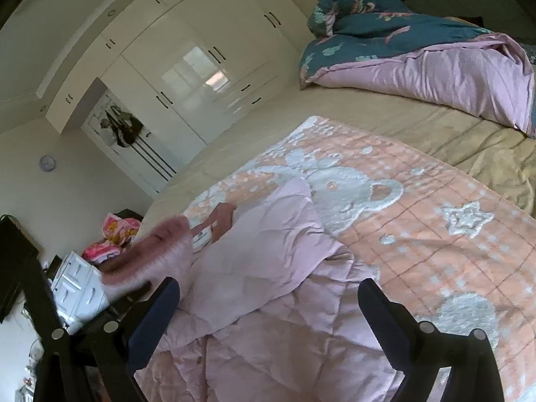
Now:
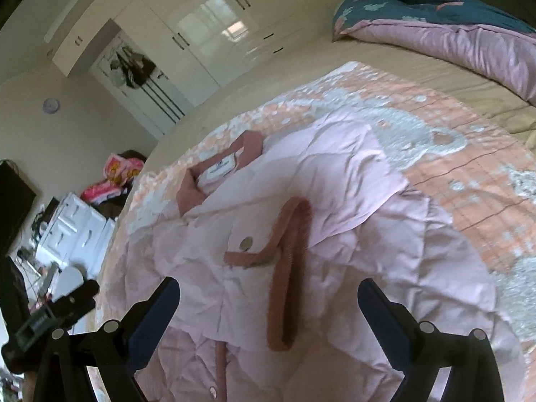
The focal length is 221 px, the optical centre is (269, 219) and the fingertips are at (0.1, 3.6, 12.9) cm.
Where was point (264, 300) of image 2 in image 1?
[228, 349]
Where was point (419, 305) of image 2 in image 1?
[331, 351]
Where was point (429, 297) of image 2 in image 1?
[340, 345]
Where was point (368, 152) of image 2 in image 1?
[302, 226]
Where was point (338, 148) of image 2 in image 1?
[280, 225]
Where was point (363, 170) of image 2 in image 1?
[297, 243]
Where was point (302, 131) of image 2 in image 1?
[259, 208]
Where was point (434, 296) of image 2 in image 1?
[343, 344]
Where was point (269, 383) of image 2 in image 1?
out of view
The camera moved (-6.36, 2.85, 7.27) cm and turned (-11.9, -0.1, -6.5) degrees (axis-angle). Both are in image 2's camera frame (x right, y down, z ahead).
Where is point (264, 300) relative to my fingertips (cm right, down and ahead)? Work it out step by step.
Match in image 1: (228, 349)
Lens distortion: too large to triangulate
Estimated depth ≈ 19.0 cm
Right of the camera ≈ -0.5 cm
Down from the camera ≈ 7.3 cm
From the fingertips = (right, down, depth) - fingertips = (-0.5, 7.3, 19.0) - (0.1, 3.6, 12.9) = (-0.6, 3.7, 6.1) cm
Between the fingers? no
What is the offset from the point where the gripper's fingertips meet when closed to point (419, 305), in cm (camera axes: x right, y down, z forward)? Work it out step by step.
Match in image 1: (331, 351)
Lens distortion: too large to triangulate
Estimated depth ≈ 12.8 cm
Right of the camera ≈ 11.3 cm
Down from the camera ≈ 6.5 cm
From the fingertips = (right, down, depth) - fingertips = (11.3, 6.5, 12.8) - (0.1, 3.6, 12.9) = (11.2, 2.9, -0.1) cm
Between the fingers? no
